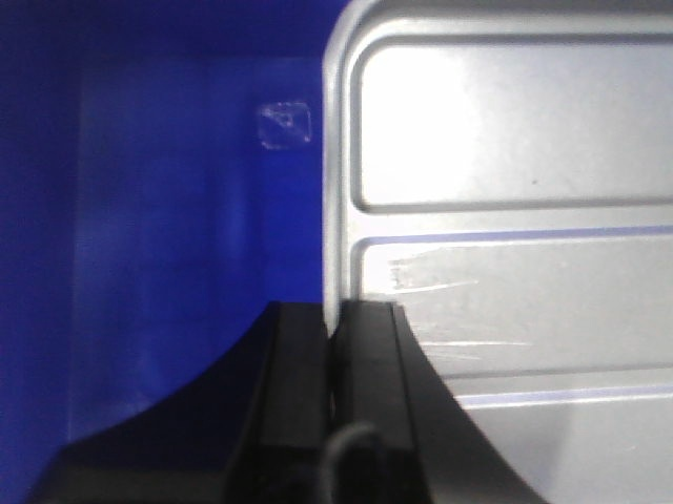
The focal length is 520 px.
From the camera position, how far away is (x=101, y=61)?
0.966 feet

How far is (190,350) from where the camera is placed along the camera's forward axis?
275 mm

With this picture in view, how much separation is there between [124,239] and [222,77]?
4.27 inches

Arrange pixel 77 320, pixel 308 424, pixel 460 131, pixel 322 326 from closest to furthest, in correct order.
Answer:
pixel 308 424
pixel 322 326
pixel 460 131
pixel 77 320

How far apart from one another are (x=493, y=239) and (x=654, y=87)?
6.0cm

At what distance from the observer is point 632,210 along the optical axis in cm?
13.7

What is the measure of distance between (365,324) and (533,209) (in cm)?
5.8

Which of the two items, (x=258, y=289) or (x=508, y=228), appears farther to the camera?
(x=258, y=289)

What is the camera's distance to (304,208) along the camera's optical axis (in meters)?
0.29

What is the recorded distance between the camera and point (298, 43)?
293 millimetres

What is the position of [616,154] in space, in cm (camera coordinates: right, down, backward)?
(7.5, -1.9, -13.5)

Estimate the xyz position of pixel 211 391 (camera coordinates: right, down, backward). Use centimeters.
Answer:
(-1.7, 2.5, -7.8)

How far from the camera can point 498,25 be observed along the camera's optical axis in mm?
133

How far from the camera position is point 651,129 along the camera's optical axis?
0.14m

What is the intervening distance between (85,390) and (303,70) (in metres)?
0.21

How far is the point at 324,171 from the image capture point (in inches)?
5.14

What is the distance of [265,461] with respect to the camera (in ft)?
0.24

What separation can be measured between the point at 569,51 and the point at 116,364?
249 mm

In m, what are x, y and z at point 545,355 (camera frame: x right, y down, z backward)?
(0.058, 0.034, -0.137)

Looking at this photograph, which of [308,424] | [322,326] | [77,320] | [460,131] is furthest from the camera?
[77,320]

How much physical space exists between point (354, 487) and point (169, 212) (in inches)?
9.23

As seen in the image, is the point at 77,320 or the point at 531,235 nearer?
the point at 531,235

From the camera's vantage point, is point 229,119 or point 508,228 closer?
point 508,228
